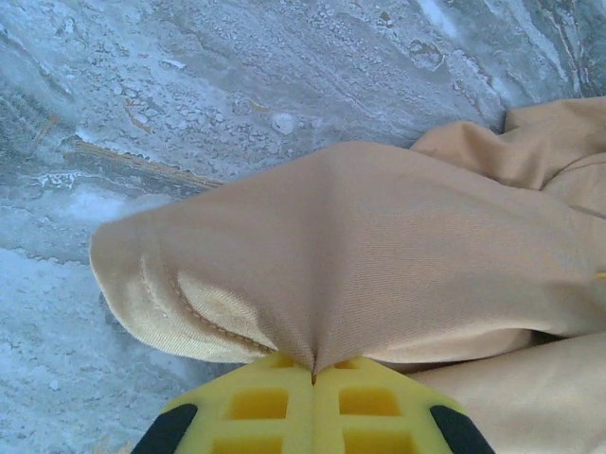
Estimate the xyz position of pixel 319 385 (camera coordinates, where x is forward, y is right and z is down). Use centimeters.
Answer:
(7.0, 0.2, 3.0)

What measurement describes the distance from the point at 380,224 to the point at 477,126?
0.106m

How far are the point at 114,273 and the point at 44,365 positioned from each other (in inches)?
2.01

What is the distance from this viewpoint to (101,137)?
14.9 cm

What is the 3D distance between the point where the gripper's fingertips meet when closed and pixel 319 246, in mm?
41

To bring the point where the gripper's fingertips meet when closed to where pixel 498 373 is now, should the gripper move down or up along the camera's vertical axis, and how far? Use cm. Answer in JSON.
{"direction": "down", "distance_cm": 2.7}

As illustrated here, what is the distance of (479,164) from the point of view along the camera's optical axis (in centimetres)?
20.2

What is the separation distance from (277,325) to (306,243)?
0.035 meters

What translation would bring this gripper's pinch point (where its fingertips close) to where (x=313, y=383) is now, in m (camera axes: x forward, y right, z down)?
(-0.021, 0.000, -0.005)

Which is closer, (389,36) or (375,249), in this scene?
(375,249)

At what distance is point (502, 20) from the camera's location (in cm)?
22.2

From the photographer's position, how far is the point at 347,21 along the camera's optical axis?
18.9cm

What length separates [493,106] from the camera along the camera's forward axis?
0.706 ft

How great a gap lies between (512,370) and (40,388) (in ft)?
0.620

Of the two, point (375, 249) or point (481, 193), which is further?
point (481, 193)

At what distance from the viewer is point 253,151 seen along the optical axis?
168 millimetres

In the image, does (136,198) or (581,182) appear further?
(581,182)

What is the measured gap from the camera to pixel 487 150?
0.654 ft

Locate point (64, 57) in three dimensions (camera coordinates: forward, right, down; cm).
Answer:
(14.7, -9.7, -6.8)

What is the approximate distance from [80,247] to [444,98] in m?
0.192

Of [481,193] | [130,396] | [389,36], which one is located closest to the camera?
[130,396]

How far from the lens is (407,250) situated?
135 millimetres

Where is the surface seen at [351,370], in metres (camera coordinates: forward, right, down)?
(0.076, 0.009, 0.029)

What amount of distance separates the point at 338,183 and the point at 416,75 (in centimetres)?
10.0

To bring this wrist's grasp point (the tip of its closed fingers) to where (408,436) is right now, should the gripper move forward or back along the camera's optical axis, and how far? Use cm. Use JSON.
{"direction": "back", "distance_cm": 3.6}

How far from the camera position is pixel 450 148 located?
195mm

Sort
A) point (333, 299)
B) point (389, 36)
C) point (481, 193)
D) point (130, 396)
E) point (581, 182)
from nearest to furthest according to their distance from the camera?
point (333, 299), point (130, 396), point (481, 193), point (389, 36), point (581, 182)
